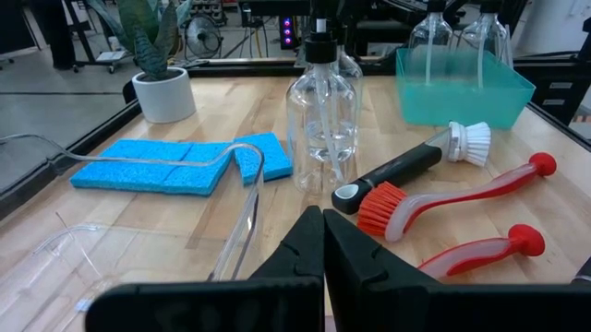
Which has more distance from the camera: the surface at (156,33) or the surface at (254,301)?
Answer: the surface at (156,33)
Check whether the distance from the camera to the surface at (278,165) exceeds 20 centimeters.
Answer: yes
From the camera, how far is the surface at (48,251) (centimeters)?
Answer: 31.3 centimeters
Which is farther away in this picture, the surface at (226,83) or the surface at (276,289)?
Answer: the surface at (226,83)
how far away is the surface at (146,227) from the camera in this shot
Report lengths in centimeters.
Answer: 33.7 centimeters
